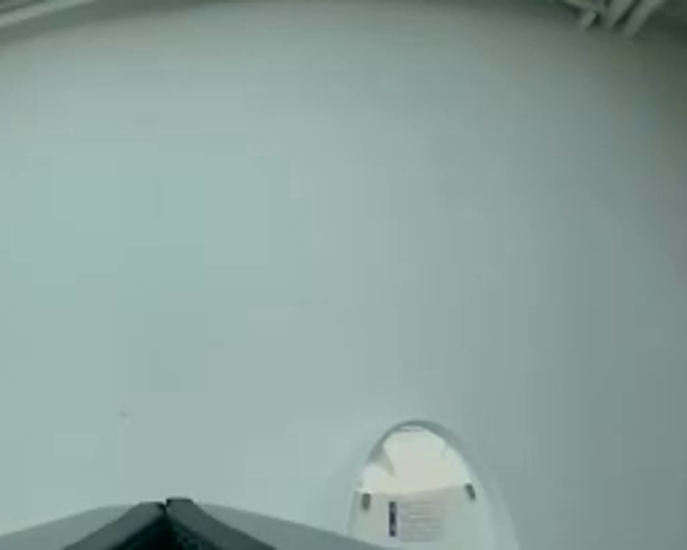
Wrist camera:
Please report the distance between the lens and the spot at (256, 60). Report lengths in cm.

I'd estimate 124.8 cm.

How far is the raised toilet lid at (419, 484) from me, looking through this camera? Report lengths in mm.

It's about 950 mm away.

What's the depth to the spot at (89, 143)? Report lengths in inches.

Depth: 40.6 in.

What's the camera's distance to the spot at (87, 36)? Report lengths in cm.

It's roughly 114.4 cm from the lens.

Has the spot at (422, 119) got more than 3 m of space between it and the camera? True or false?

False.

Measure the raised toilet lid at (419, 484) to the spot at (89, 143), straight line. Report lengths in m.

Roughly 1.300 m in a straight line.

